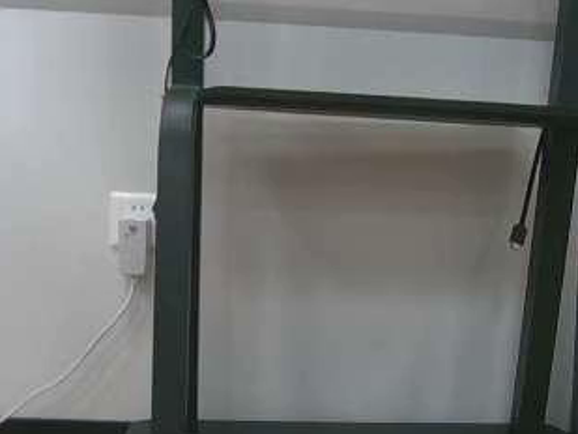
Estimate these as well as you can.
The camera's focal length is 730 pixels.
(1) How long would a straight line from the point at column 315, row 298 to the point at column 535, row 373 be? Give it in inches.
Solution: 14.1
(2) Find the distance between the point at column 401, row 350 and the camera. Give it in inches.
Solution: 46.0
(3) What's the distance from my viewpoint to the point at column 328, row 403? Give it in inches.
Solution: 46.4
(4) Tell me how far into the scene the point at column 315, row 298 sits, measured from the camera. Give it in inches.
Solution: 45.6
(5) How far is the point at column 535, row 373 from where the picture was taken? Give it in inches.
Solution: 41.4
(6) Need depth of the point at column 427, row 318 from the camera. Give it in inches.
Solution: 45.7
